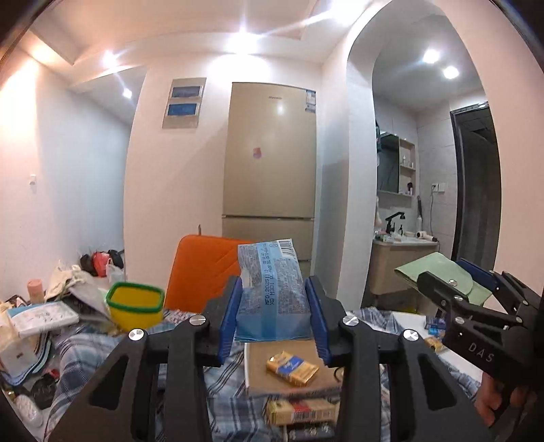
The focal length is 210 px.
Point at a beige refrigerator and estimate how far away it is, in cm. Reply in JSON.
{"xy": [270, 156], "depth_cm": 110.5}
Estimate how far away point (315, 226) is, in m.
1.773
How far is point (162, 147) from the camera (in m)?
1.456
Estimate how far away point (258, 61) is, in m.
1.475
